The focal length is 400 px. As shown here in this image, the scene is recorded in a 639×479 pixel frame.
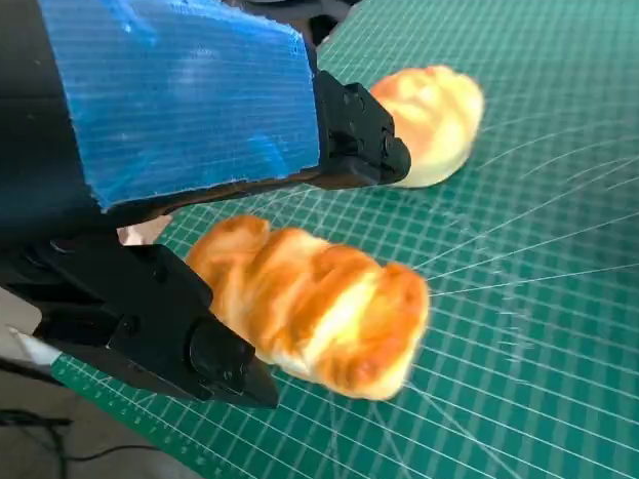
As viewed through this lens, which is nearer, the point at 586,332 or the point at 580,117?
the point at 586,332

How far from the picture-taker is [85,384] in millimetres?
199

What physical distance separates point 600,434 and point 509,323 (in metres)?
0.05

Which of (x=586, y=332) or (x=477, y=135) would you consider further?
(x=477, y=135)

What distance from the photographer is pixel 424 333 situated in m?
0.18

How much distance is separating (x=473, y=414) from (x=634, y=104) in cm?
22.4

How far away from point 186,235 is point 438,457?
0.602ft

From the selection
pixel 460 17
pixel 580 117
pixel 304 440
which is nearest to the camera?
pixel 304 440

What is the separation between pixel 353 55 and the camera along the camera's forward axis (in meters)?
0.35

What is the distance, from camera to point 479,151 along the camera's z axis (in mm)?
249

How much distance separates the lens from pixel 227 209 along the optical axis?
258 mm

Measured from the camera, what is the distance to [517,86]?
28.1 centimetres

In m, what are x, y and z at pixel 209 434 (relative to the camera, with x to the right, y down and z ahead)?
(-0.048, 0.085, 0.174)

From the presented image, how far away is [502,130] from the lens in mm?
256

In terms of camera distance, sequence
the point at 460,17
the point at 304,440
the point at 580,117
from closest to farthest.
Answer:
the point at 304,440, the point at 580,117, the point at 460,17

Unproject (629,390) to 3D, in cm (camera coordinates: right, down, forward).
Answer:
(11.9, 5.8, 15.3)

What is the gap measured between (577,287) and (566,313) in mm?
15

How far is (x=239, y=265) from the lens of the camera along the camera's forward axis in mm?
151

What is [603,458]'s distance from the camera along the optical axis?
0.14 metres

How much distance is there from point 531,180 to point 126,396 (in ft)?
0.79

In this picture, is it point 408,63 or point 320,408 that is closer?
point 320,408

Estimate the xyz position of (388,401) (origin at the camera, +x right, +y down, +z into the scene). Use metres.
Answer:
(0.029, 0.068, 0.168)

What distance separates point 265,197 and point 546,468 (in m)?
0.20
